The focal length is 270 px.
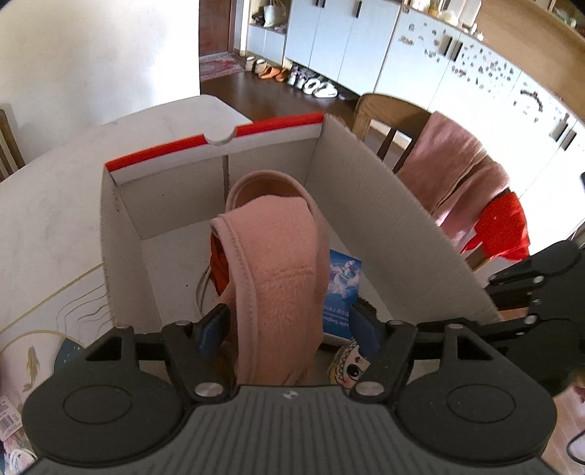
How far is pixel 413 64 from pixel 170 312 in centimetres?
186.0

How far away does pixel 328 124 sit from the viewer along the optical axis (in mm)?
248

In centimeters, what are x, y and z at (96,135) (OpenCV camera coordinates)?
(-33.1, -18.5, 35.4)

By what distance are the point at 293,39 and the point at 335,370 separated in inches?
101.26

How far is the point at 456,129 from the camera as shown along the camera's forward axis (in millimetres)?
449

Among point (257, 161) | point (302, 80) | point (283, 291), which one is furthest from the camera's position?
point (302, 80)

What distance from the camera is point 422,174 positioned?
527 mm

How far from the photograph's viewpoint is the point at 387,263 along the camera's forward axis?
0.239 meters

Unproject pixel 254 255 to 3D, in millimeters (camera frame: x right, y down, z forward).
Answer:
(-19, 7, 142)

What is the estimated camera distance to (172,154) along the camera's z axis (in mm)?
199

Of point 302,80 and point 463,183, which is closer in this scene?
point 463,183

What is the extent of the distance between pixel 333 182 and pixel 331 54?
2073mm

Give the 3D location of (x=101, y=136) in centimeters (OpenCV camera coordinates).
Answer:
(-31.9, -18.1, 35.4)

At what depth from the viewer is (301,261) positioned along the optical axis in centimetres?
14.7

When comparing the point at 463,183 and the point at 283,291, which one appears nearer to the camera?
the point at 283,291

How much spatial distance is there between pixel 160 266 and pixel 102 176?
11.0 centimetres

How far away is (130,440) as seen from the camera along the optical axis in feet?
0.120

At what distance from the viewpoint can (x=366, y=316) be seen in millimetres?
117

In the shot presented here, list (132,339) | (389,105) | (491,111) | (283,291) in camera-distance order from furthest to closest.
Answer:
(491,111) → (389,105) → (283,291) → (132,339)

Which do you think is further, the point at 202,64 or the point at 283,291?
the point at 202,64

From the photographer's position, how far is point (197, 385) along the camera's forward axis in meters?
0.060

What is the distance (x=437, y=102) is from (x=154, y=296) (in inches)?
70.96

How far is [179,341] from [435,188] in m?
0.577
